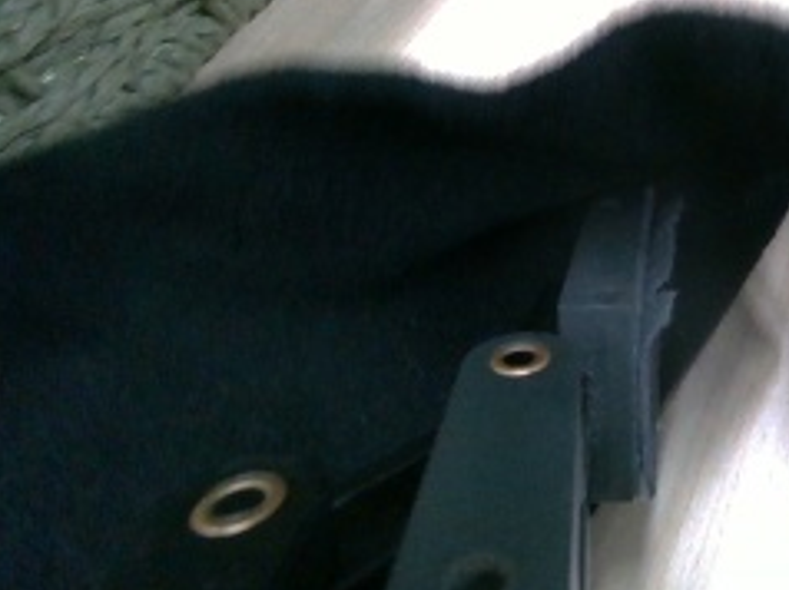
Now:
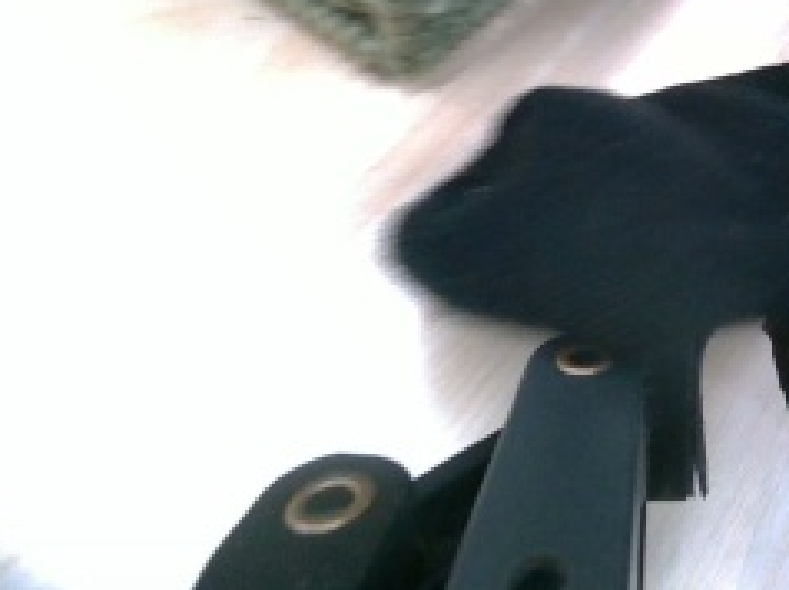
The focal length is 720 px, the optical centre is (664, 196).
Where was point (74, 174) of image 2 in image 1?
out of view
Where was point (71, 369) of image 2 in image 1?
out of view
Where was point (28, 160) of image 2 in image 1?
out of view
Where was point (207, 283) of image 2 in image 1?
out of view
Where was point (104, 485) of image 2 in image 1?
out of view
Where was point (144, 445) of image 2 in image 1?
out of view
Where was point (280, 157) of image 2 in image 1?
out of view
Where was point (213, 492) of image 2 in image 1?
out of view
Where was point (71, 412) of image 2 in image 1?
out of view
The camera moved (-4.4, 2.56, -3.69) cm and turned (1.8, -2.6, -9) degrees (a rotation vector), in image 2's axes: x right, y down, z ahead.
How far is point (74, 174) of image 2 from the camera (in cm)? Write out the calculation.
In image 1: out of view, so can't triangulate
Depth by eye ~ 10.5 cm
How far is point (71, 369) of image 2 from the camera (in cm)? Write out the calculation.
In image 1: out of view, so can't triangulate
Depth by eye ~ 9.3 cm
